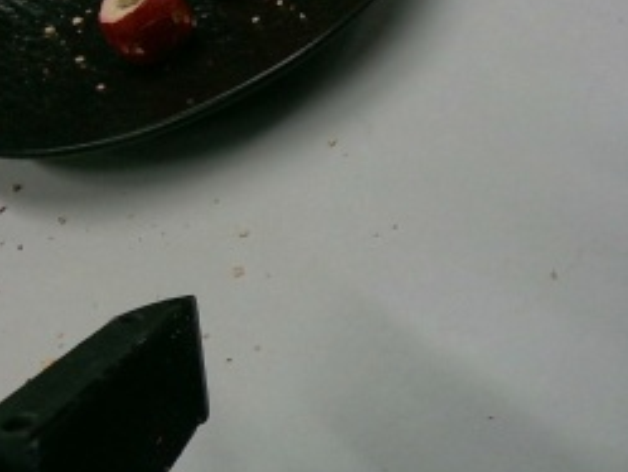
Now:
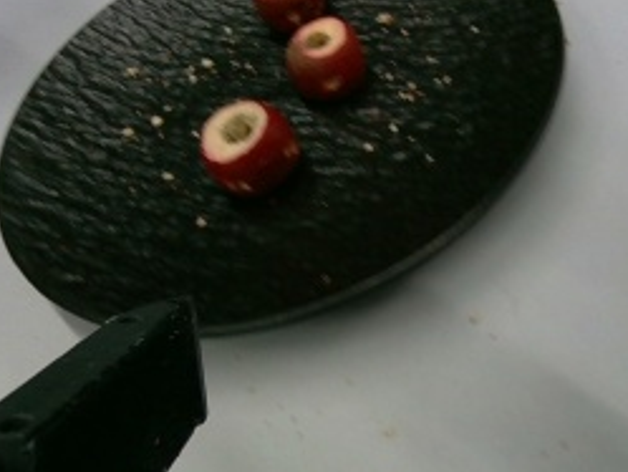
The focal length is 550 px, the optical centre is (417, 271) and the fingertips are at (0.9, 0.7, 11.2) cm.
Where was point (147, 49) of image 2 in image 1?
out of view
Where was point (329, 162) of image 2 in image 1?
[220, 35]
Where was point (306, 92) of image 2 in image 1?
out of view
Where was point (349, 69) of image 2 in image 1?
out of view
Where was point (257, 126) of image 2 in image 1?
out of view
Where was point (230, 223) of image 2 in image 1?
[126, 85]
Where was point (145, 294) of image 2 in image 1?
[36, 132]
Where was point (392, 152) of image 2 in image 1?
[274, 20]
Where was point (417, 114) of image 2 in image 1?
out of view
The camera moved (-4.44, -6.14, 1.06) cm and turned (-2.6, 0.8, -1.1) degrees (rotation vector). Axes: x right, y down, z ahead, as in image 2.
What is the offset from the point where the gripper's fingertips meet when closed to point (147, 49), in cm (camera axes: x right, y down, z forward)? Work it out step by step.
In image 1: out of view, so can't triangulate
Depth ≈ 23.5 cm
Right of the camera = (x − centre x) × depth / focal length = (147 − 417) × 23.5 / 550 = -11.5 cm
Down from the camera = (y − centre y) × depth / focal length = (49 − 271) × 23.5 / 550 = -9.5 cm
From the fingertips = (right, down, depth) − fingertips = (-11.5, -9.5, 23.5) − (0.9, 0.7, 11.2) = (-12.4, -10.2, 12.3) cm
If I closed now, would that point be between the fingertips? no
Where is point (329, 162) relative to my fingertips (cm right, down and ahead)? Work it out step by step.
In image 1: (220, 35)
Lens distortion: small
With the camera's turn undone = (220, 35) rotated by (2.6, -0.8, 1.1) degrees = (212, 0)
Parallax in y = 0 − 162 = -162 px
Pixels from centre = 0 − 271 = -271 px
Depth = (focal length × move down − pixels from centre × move ahead) / parallax = (550 × (-6.14) − (-271) × 1.06) / (-162) = (-3377 − (-287.26)) / (-162) = -3089.74 / (-162) = 19.1 cm
Right of the camera = (x − centre x) × depth / focal length = (329 − 417) × 19.1 / 550 = -3.1 cm
Down from the camera = (y − centre y) × depth / focal length = (162 − 271) × 19.1 / 550 = -3.8 cm
From the fingertips = (right, down, depth) − fingertips = (-3.1, -3.8, 19.1) − (0.9, 0.7, 11.2) = (-4.0, -4.5, 7.9) cm
If I closed now, would that point be between the fingertips? no
